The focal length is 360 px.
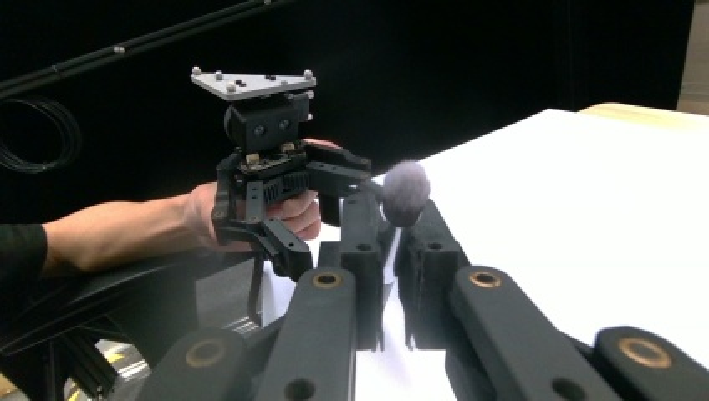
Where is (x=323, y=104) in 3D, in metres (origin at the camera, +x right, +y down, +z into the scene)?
(-0.086, -0.284, 1.068)

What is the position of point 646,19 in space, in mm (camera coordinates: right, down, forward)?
(850, -527, 1044)

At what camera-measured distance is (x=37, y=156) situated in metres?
0.976

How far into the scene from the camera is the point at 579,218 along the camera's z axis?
1.098 feet

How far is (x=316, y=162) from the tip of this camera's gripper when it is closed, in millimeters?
160

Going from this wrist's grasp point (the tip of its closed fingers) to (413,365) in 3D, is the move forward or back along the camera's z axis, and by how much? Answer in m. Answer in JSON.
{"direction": "forward", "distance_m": 0.143}

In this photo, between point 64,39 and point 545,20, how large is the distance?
1412 millimetres

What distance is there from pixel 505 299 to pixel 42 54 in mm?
1227

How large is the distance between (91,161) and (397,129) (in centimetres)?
89.9

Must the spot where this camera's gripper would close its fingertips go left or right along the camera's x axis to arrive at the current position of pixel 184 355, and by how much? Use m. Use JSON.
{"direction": "left", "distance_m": 0.035}

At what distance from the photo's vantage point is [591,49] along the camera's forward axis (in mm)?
1175

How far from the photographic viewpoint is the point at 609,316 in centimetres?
24.1

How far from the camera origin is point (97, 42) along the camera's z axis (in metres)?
0.925

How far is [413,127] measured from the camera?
46.39 inches

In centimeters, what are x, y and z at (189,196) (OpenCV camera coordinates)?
(-15.9, -0.4, 35.2)

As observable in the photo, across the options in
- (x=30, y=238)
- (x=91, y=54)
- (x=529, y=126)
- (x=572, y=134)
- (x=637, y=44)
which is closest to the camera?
(x=30, y=238)

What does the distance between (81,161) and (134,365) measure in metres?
0.727

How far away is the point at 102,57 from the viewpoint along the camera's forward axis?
0.931 meters

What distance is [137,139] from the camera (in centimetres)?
102.2

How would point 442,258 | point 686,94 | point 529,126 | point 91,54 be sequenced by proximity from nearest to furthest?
point 442,258, point 529,126, point 91,54, point 686,94

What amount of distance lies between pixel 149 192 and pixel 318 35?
68.1cm

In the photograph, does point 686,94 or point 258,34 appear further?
point 686,94

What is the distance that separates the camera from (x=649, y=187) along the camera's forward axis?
34.1 cm

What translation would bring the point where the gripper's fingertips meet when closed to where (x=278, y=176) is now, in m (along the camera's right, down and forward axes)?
(-0.058, -0.024, 0.127)

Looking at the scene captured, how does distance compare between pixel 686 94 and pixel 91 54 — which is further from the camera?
pixel 686 94

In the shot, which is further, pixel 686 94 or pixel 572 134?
pixel 686 94

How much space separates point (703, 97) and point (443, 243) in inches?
71.58
